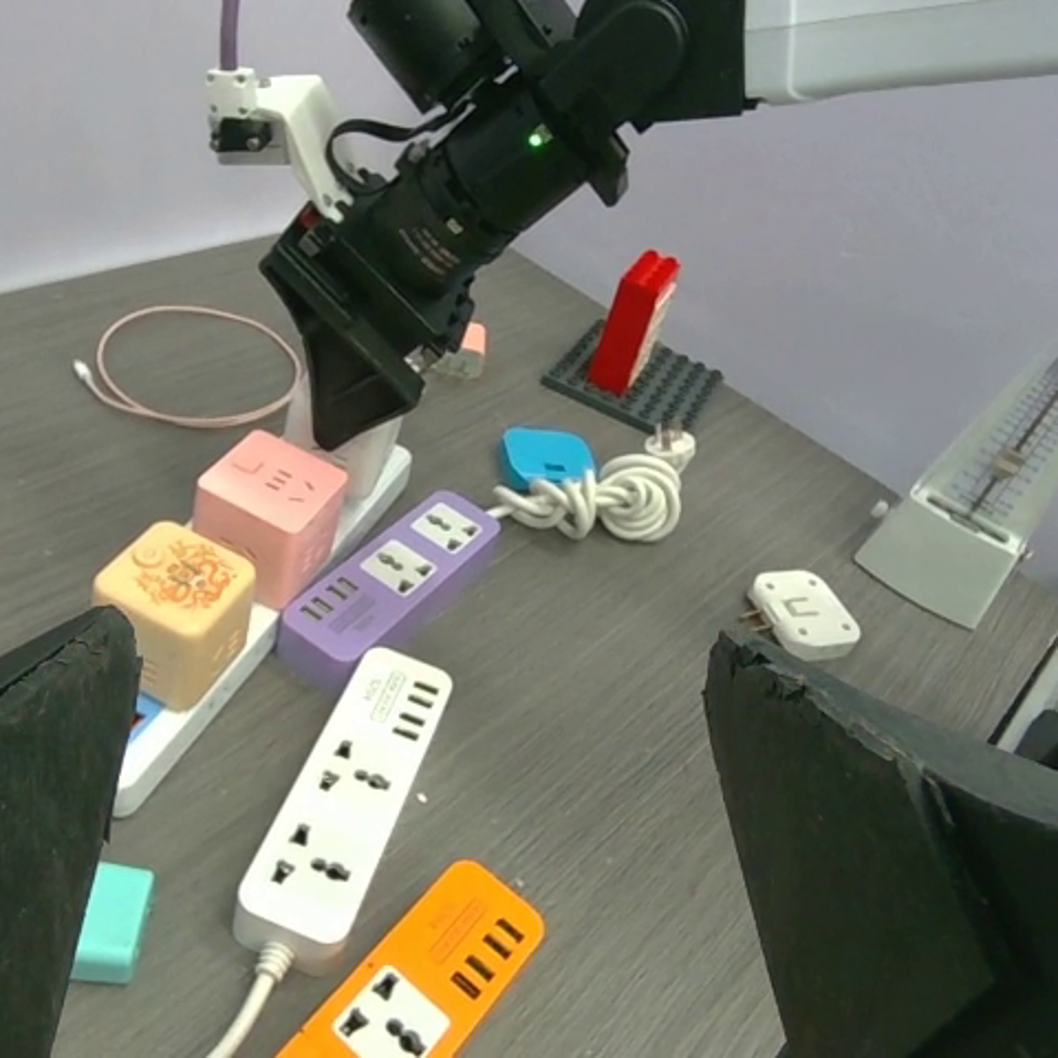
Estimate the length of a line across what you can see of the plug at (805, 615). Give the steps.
Actual span ≈ 7.2 cm
Edges: (758, 575), (847, 651)
Span in pixels = sqrt((847 - 758)^2 + (651 - 575)^2) = 117 px
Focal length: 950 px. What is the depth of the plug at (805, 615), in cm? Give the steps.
Depth = focal length * actual span / span in pixels = 950 * 7.2 / 117 = 58.5 cm
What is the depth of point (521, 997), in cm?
40.9
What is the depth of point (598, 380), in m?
0.780
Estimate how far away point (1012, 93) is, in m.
0.666
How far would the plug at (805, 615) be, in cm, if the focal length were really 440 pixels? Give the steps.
Depth = focal length * actual span / span in pixels = 440 * 7.2 / 117 = 27.1 cm
